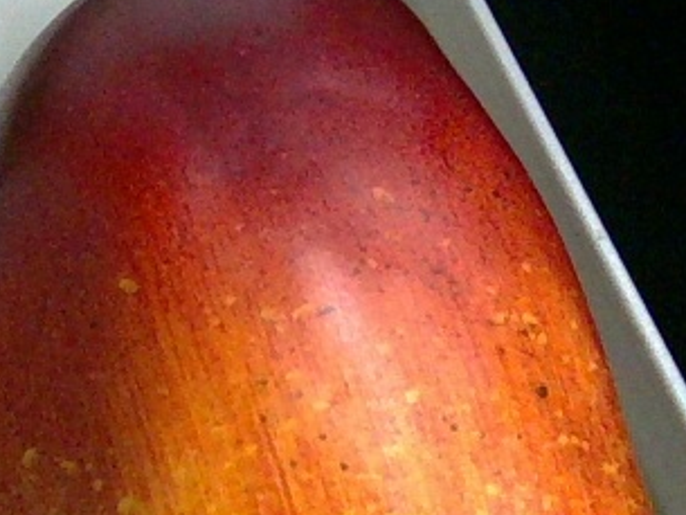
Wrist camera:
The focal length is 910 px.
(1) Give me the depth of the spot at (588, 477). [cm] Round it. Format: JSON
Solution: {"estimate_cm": 7}
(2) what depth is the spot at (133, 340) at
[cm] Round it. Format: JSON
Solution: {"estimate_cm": 6}
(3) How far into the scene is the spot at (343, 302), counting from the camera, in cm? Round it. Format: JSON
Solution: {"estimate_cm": 6}
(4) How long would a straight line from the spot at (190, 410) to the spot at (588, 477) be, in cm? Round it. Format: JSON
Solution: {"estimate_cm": 3}
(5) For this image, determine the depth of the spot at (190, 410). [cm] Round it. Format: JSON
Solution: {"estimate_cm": 6}
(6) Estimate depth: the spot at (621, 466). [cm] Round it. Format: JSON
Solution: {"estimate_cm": 7}
